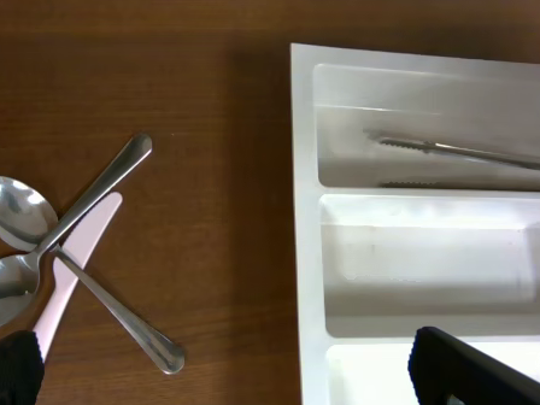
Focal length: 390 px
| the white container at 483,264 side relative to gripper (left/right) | Right |
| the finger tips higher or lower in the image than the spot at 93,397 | Higher |
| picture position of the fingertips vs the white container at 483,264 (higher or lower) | Lower |
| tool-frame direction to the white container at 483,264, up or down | Down |
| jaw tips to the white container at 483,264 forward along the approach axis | 0.203m |
